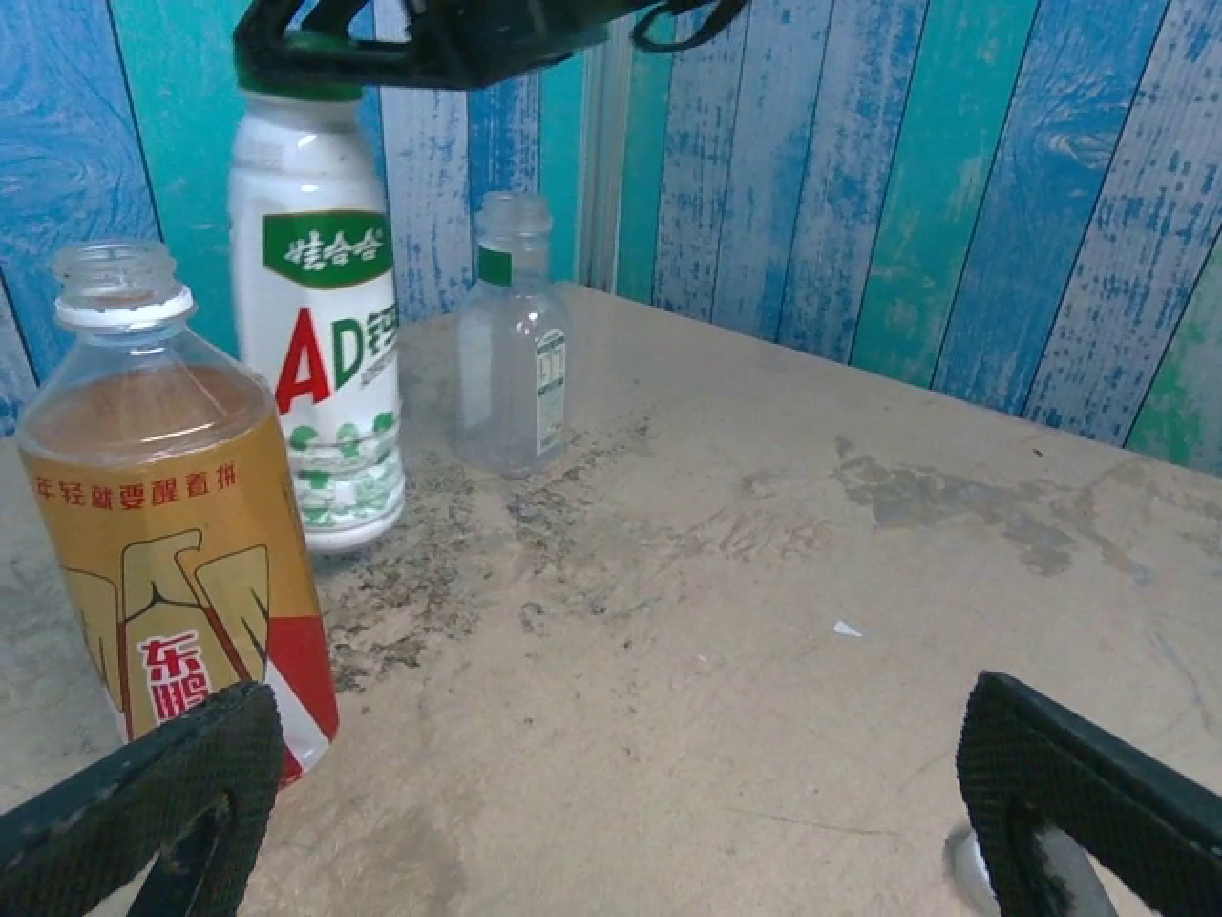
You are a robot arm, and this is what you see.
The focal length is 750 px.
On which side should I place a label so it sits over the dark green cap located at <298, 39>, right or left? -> left
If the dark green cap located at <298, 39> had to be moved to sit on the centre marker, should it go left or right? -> right
